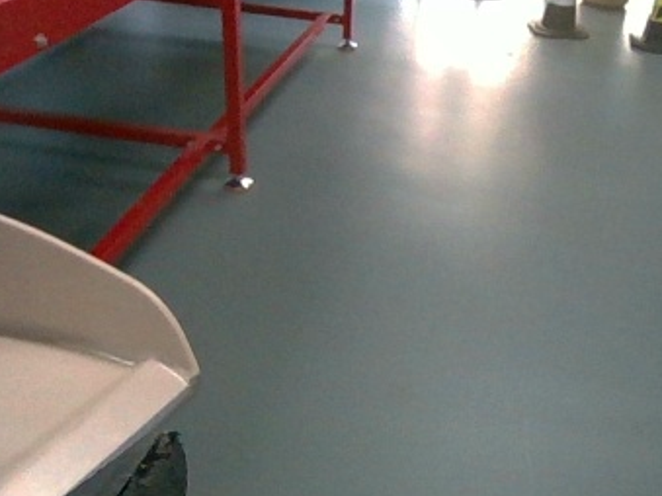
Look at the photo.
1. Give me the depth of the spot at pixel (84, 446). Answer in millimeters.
263 mm
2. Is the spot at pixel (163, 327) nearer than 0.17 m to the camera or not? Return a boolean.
false
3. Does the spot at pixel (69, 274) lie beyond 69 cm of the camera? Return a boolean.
false
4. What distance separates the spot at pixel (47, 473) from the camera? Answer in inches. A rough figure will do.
10 in
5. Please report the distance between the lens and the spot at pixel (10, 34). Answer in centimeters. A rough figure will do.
116 cm
